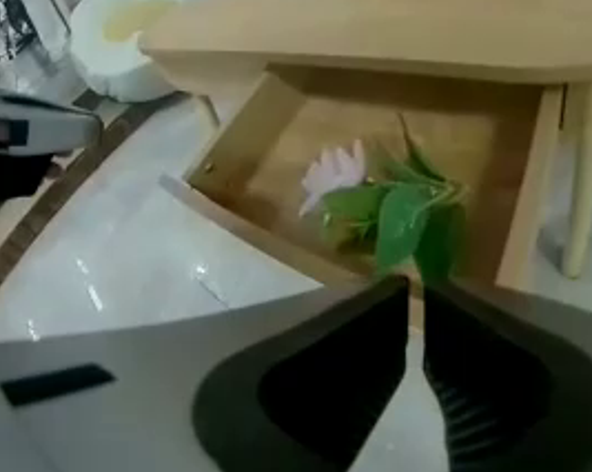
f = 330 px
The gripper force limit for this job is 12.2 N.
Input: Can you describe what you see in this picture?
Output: An artificial-looking flower with green leaves lies in an open wooden drawer, seen past gripper jaws, with a glossy pale surface and a few other objects around it.
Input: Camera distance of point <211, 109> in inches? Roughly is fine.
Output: approx. 32 in
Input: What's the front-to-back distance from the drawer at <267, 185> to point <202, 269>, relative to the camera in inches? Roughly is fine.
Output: approx. 18 in
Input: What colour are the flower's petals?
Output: Pale pink
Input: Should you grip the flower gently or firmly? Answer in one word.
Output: Gently
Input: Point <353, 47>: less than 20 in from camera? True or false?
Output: true
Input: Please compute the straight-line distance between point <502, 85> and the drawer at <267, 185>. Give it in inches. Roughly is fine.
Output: approx. 12 in
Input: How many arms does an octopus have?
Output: An octopus has eight arms.
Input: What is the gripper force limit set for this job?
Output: 12.2 N
